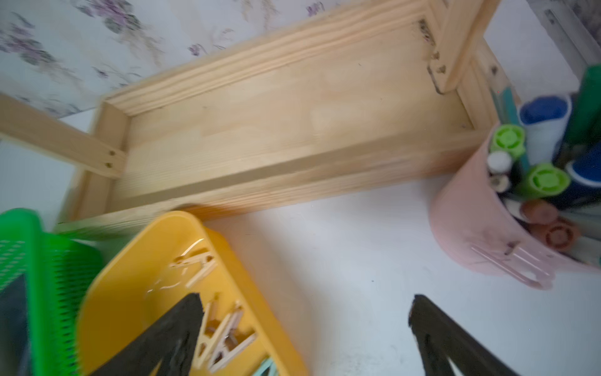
What's the z-distance of the spot at (111, 253) from the camera? Measure in mm.
314
What's the z-distance of the spot at (397, 335) from the camera? Measure in mm.
197
What's the z-distance of the spot at (62, 149) from the camera? Measure in mm.
289
What's the z-distance of the spot at (143, 86) from the camera? Measure in mm.
362
